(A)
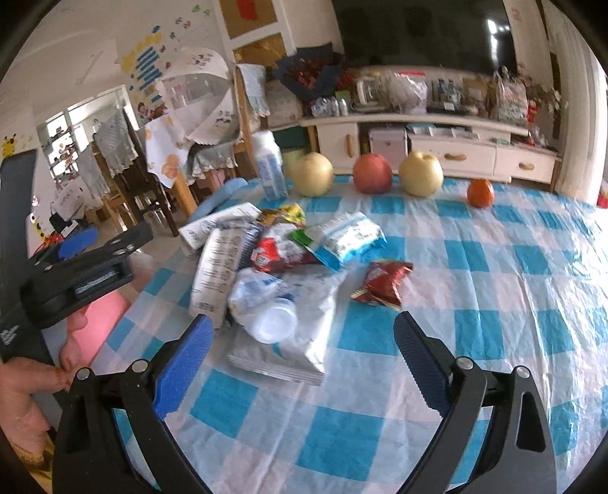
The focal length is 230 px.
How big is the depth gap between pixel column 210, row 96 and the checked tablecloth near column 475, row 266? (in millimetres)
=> 896
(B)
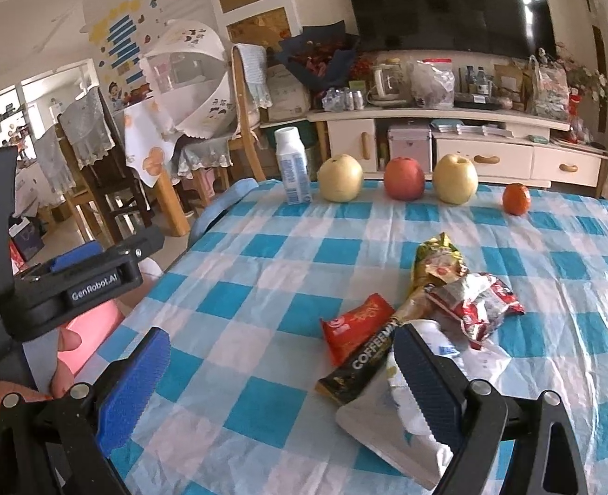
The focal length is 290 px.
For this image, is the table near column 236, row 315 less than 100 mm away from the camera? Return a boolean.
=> False
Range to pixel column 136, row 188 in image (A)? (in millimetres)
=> 1245
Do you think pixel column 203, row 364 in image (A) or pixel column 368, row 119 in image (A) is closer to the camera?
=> pixel column 203, row 364 in image (A)
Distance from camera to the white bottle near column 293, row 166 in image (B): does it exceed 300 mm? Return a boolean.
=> True
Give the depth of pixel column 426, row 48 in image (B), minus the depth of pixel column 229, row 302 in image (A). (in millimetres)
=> 956
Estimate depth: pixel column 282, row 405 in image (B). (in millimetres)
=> 213
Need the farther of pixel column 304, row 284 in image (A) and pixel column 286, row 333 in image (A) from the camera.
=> pixel column 304, row 284 in image (A)
